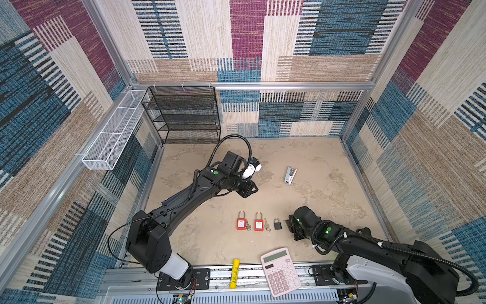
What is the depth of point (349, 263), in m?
0.63
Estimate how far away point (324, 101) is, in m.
1.10
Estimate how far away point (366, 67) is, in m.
0.94
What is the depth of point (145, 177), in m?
1.09
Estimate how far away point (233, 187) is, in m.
0.68
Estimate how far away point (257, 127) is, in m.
1.22
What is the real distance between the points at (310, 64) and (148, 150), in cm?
99.2
